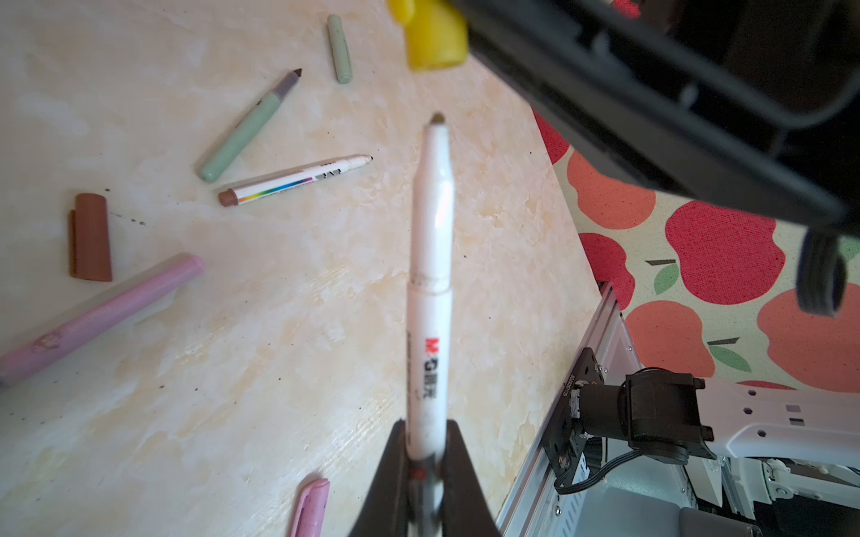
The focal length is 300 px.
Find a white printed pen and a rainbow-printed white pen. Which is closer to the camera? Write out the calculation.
White printed pen: pixel (428, 295), depth: about 6.5 cm
Rainbow-printed white pen: pixel (234, 196), depth: about 19.4 cm
Compare the depths: 6.5 < 19.4
Closer to the camera: white printed pen
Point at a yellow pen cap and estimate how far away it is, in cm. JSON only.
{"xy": [416, 17], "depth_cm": 5.0}
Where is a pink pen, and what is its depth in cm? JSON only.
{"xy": [309, 515], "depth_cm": 18.5}
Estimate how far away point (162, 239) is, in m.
0.173
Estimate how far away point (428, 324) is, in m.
0.066
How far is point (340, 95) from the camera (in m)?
0.277
